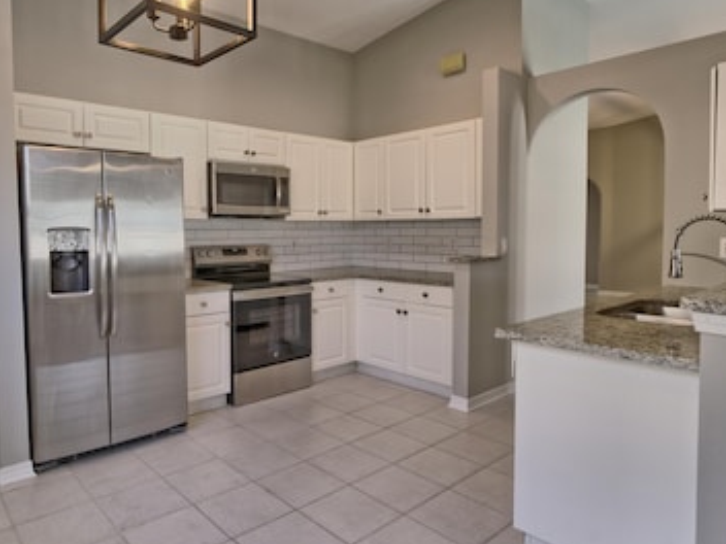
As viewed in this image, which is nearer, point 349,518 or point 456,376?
point 349,518

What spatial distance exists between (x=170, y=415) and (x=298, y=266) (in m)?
2.01

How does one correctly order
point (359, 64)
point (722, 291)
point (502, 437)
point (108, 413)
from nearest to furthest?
1. point (722, 291)
2. point (108, 413)
3. point (502, 437)
4. point (359, 64)

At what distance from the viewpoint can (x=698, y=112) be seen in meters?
3.52

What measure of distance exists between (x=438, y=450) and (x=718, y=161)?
8.16 feet

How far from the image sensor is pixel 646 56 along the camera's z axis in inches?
144

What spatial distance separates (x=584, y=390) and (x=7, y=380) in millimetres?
2668

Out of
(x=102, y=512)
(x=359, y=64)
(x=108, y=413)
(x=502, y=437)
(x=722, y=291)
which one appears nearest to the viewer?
(x=722, y=291)

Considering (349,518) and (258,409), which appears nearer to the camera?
(349,518)

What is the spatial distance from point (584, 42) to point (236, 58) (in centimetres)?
312

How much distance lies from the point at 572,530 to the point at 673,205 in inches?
104

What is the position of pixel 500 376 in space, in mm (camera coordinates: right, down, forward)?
(1019, 804, 4220)

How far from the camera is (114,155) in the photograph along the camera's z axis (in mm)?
2771

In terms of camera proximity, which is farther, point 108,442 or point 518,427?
point 108,442

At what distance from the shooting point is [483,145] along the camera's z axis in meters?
3.95

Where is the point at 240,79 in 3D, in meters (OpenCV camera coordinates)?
(-1.08, -1.66, 4.24)

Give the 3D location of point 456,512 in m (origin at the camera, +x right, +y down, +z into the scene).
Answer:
(0.41, 1.12, 2.52)

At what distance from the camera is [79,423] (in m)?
2.72

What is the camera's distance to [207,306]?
354 cm

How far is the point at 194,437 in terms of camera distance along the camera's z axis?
3168mm

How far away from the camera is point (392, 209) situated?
4600mm

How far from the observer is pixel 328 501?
253 centimetres

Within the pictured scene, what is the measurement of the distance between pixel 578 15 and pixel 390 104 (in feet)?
5.74
